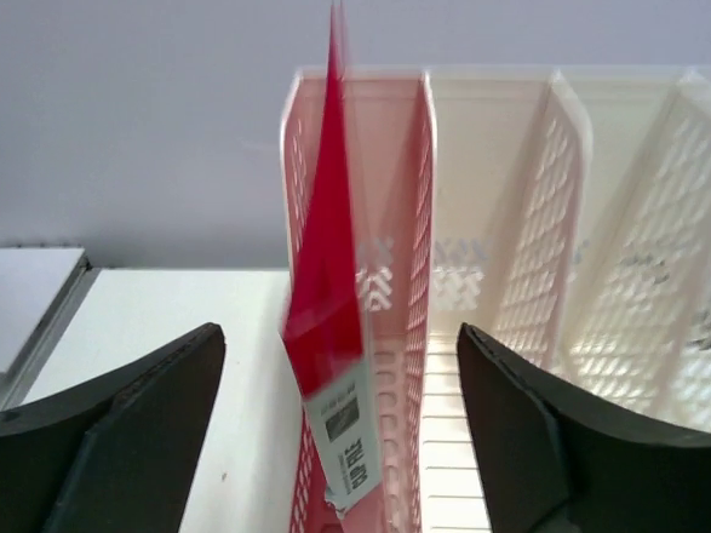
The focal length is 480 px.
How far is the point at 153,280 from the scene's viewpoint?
0.566 meters

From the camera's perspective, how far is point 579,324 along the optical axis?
43.5 cm

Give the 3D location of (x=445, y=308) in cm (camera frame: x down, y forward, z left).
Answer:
(4.0, 44.9, -8.5)

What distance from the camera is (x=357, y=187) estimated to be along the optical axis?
0.356 meters

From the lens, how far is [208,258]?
624 millimetres

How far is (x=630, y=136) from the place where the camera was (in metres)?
0.321

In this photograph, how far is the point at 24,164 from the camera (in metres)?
0.530

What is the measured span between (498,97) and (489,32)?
0.173 meters

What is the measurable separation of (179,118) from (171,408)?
45.1 centimetres

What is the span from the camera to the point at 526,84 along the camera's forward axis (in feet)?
0.990

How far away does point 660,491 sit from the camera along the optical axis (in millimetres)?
51

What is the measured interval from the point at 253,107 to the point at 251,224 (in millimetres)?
151

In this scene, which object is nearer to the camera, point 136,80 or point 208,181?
point 136,80

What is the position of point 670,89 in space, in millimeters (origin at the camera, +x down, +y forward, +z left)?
(-112, 297, -198)

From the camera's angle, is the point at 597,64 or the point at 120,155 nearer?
the point at 597,64

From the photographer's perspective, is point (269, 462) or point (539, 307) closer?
point (539, 307)

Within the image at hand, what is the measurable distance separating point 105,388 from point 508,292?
353 mm

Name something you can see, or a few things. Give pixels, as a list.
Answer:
- folder (324, 264)
